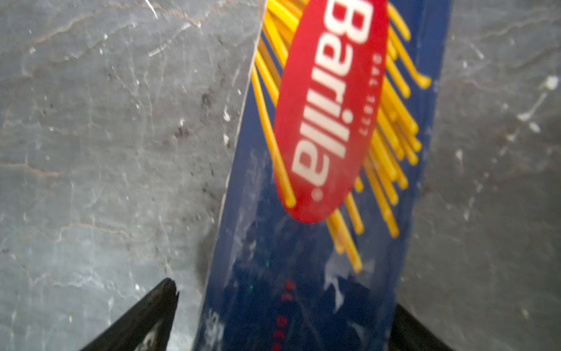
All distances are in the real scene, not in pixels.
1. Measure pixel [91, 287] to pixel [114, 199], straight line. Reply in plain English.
Looks like 5.4 cm.
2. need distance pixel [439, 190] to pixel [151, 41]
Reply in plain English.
That's roughly 18.3 cm.
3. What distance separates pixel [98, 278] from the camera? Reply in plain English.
Roughly 12.3 cm from the viewpoint.
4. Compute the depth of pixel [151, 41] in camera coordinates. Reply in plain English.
Maybe 12.6 cm.
